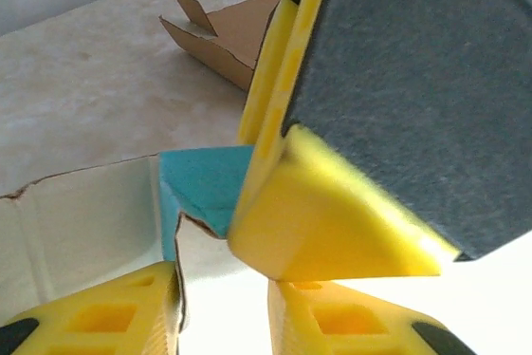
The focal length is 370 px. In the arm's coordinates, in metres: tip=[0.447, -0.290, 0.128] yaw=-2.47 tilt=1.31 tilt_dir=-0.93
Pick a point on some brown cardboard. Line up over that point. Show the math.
Brown cardboard: at (233, 58)
Where the gripper would land: (225, 283)
Error right in the image ≈ 0.012 m
Error up in the image ≈ 0.214 m
Image right, in the arm's axes = (cos(yaw), sin(yaw)) = (cos(-2.47), sin(-2.47)) = (-0.783, -0.622)
Image up, in the arm's axes = (-sin(yaw), cos(yaw)) = (0.622, -0.783)
Move = error right × image right + error up × image up = 0.012 × (-0.783, -0.622) + 0.214 × (0.622, -0.783) = (0.124, -0.175) m
Target = tip + move = (0.447, -0.290) + (0.124, -0.175) = (0.571, -0.465) m
Length of the move = √(0.124² + (-0.175)²) = 0.214 m
Lined up to begin with (within 0.02 m)? 0.214 ≥ 0.02, so no
